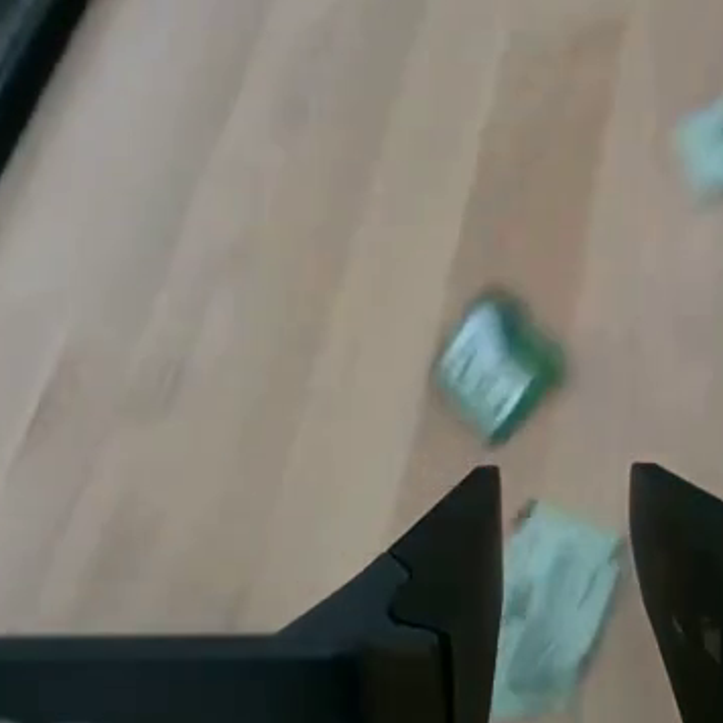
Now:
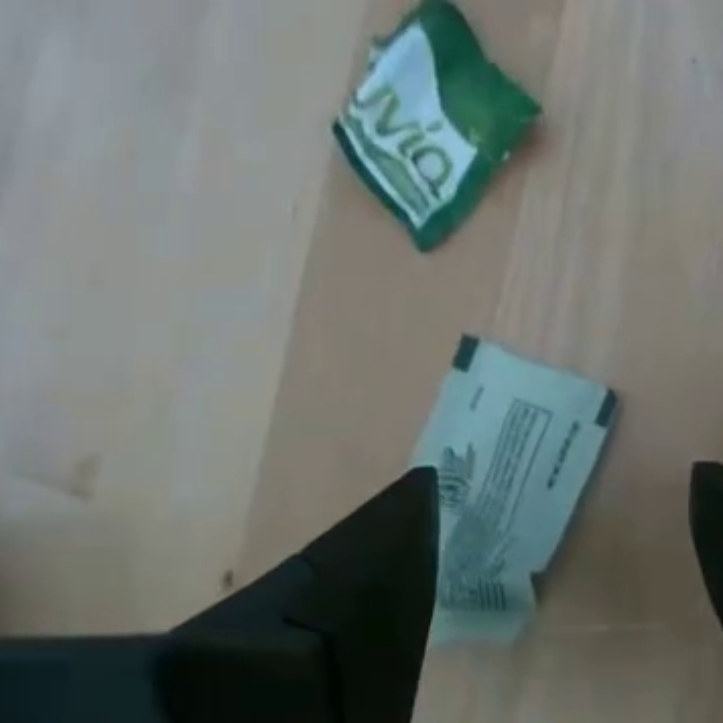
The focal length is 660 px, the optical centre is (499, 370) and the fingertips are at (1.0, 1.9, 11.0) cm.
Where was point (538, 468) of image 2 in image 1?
[573, 595]
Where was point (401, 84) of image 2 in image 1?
[477, 342]
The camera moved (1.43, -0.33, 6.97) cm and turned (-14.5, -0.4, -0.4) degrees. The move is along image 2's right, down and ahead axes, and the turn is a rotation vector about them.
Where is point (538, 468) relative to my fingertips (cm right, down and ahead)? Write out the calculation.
In image 1: (573, 595)
Lens distortion: small
Without the rotation = (573, 595) rotated by (14.5, 0.4, 0.4) degrees = (573, 421)
Parallax in y = 421 - 468 = -47 px
Pixels from centre = 421 - 370 = 51 px
Depth = (focal length * move down - pixels from centre * move ahead) / parallax = (660 * (-0.33) - 51 * 6.97) / (-47) = (-217.8 - 355.47) / (-47) = -573.27 / (-47) = 12.2 cm
Right of the camera = (x - centre x) * depth / focal length = (538 - 499) * 12.2 / 660 = 0.7 cm
Down from the camera = (y - centre y) * depth / focal length = (468 - 370) * 12.2 / 660 = 1.8 cm
From the fingertips = (right, down, depth) - fingertips = (0.7, 1.8, 12.2) - (1.0, 1.9, 11.0) = (-0.3, -0.1, 1.2) cm
Is that point where the fingertips would close? maybe
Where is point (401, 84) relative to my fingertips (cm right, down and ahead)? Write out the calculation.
In image 1: (477, 342)
Lens distortion: small
Without the rotation = (477, 342) rotated by (14.5, 0.4, 0.4) degrees = (482, 169)
Parallax in y = 169 - 84 = 85 px
Pixels from centre = 169 - 370 = -201 px
Depth = (focal length * move down - pixels from centre * move ahead) / parallax = (660 * (-0.33) - (-201) * 6.97) / 85 = (-217.8 - (-1400.97)) / 85 = 1183.17 / 85 = 13.9 cm
Right of the camera = (x - centre x) * depth / focal length = (401 - 499) * 13.9 / 660 = -2.1 cm
Down from the camera = (y - centre y) * depth / focal length = (84 - 370) * 13.9 / 660 = -6.0 cm
From the fingertips = (right, down, depth) - fingertips = (-2.1, -6.0, 13.9) - (1.0, 1.9, 11.0) = (-3.1, -7.9, 2.9) cm
Is that point where the fingertips would close? no
